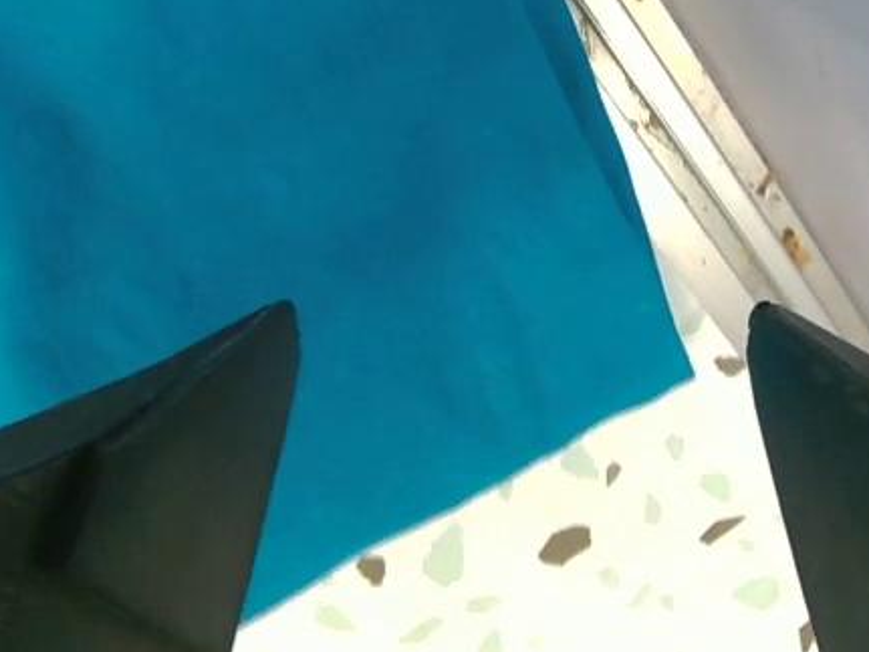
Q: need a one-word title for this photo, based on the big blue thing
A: Fabric
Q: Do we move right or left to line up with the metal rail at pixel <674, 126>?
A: Right.
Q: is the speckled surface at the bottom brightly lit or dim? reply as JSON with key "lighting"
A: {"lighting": "bright"}
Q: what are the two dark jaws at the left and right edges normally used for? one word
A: Gripping
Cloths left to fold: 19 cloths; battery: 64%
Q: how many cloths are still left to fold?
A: There are 19 cloths left to fold.
